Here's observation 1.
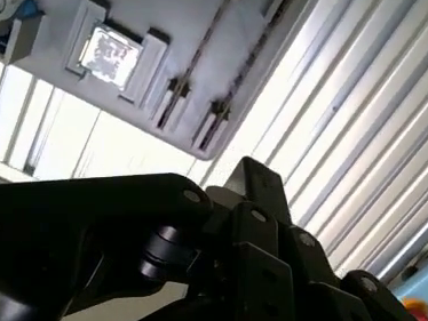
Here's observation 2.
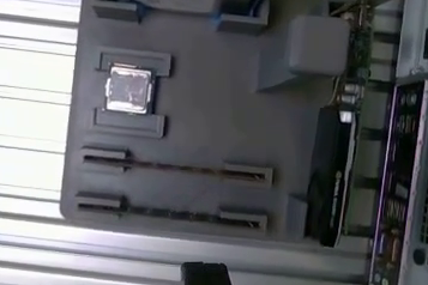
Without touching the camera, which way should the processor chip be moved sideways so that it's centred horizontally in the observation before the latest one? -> right
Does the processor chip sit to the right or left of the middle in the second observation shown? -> left
